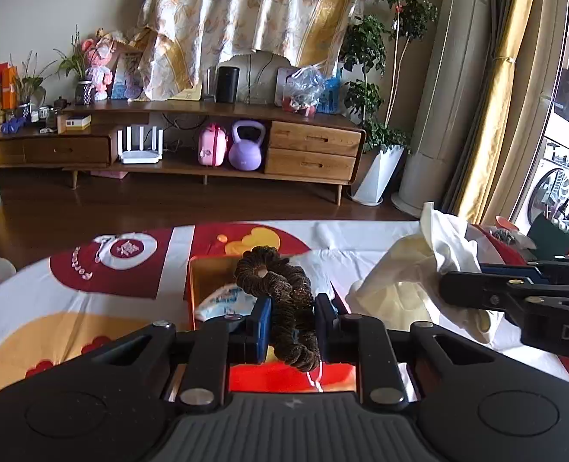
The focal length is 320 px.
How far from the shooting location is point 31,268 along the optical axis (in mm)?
405

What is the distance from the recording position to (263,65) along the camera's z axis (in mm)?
1719

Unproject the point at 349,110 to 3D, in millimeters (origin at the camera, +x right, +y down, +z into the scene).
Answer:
(399, -741, 1866)

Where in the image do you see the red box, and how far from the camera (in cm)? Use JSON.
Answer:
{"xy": [290, 376], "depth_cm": 31.0}

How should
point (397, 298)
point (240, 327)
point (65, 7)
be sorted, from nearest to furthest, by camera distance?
point (240, 327) < point (397, 298) < point (65, 7)

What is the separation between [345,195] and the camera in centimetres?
201.8

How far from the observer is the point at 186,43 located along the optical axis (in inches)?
57.79

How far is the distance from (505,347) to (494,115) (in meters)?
1.516

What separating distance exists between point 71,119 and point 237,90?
981 millimetres

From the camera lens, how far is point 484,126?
1.453 m

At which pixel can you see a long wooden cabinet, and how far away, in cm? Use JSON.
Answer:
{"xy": [238, 110], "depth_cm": 161.2}

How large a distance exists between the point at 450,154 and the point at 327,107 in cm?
79.8

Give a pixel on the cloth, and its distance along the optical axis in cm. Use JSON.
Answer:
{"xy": [420, 277], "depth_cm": 16.3}

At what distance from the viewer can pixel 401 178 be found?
202.9 cm

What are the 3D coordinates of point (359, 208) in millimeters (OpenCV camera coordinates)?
(451, -136, 1910)

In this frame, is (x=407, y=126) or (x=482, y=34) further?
(x=407, y=126)

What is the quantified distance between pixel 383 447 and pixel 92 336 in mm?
405

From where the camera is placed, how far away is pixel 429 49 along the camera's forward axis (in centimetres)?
159.1

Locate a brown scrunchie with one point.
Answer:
(278,277)

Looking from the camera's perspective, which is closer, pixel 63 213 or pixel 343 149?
pixel 63 213

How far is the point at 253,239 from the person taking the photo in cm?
58.8
